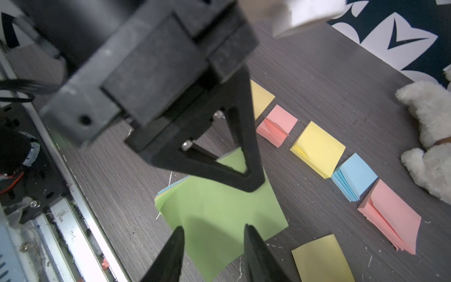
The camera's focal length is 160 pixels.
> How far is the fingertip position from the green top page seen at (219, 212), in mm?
The gap from the gripper tips to the green top page seen at (219, 212) is around 18 mm.
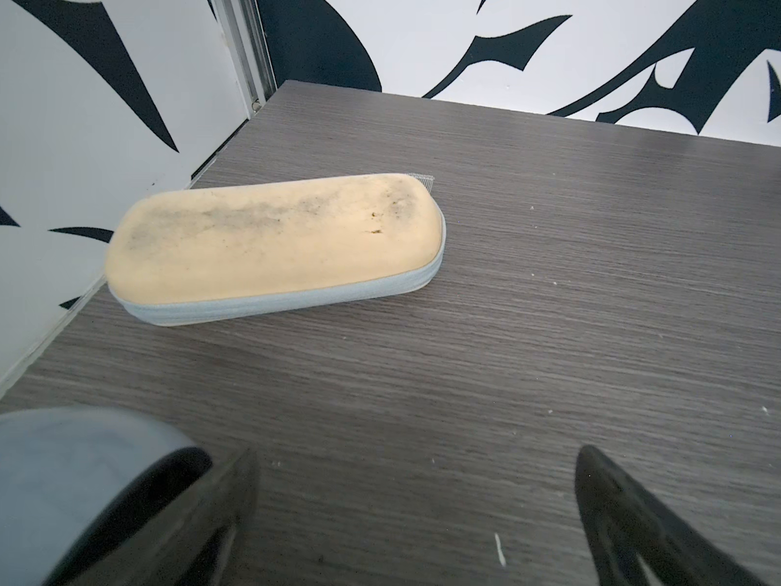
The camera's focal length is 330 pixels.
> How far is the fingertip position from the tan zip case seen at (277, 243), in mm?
The gap from the gripper tips to the tan zip case seen at (277, 243) is around 123 mm.
